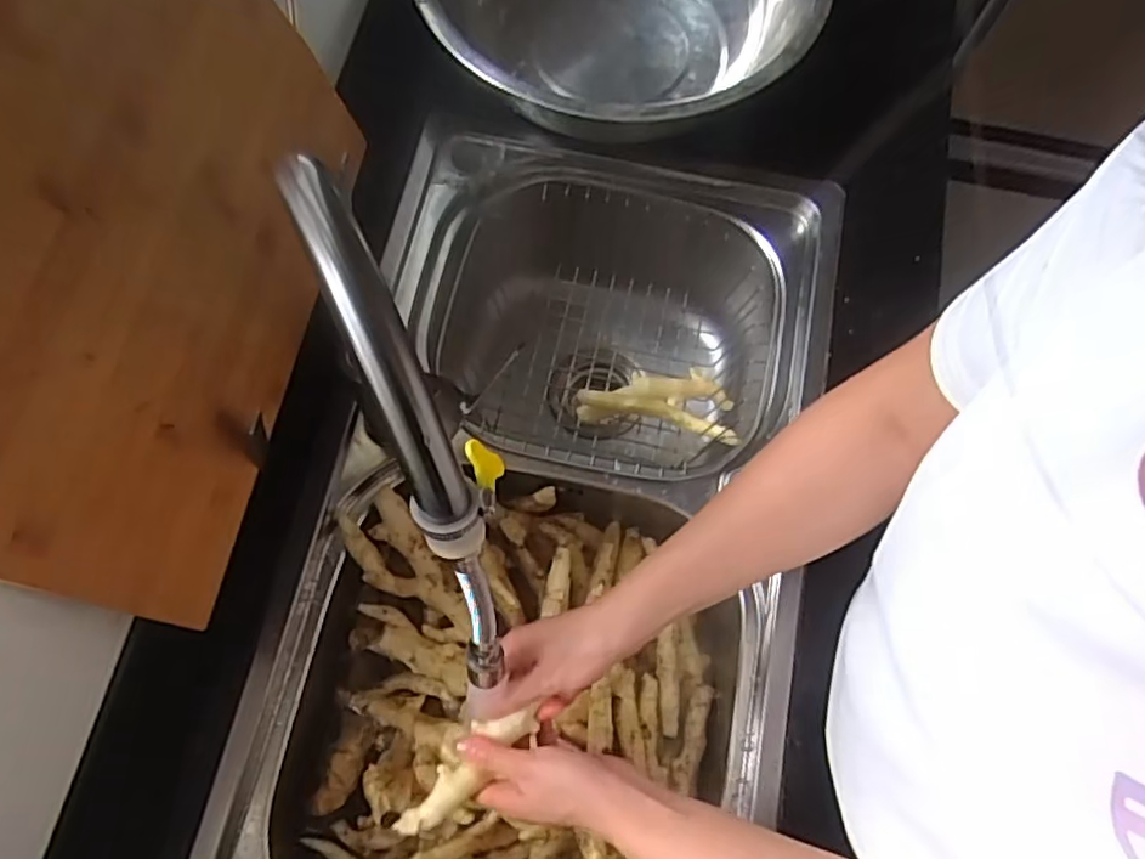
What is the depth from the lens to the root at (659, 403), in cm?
76.1
